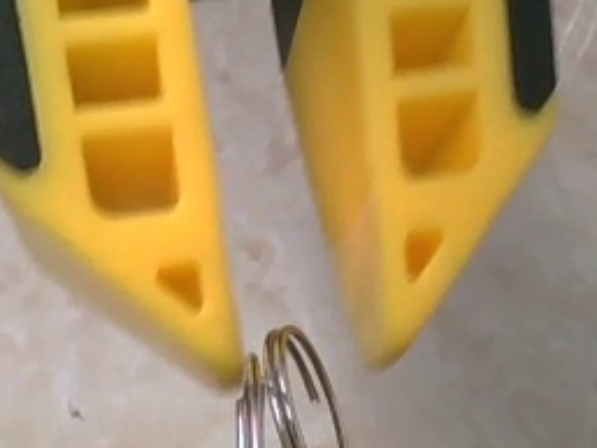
Q1. what is distance of the spot at pixel (581,446) to the camera
A1. Roughly 36.8 cm.

Q2. The spot at pixel (567,217) is how far from the camera?
A2. Roughly 46.0 cm.

Q3. The spot at pixel (94,42) vs the spot at pixel (310,242), which is nearer the lens?
A3. The spot at pixel (94,42).

Q4. I need to know if the spot at pixel (12,77) is closer than 24 cm to the camera.
A4. Yes.

Q5. How far away does the spot at pixel (5,82) sit from the point where this was shot?
A5. Roughly 10.2 cm.

Q6. Can you tell how far the spot at pixel (89,54) is from the camera?
A6. Roughly 10.5 cm.

Q7. The spot at pixel (94,42) to the spot at pixel (5,82), how far?
A7. Roughly 1.1 cm.

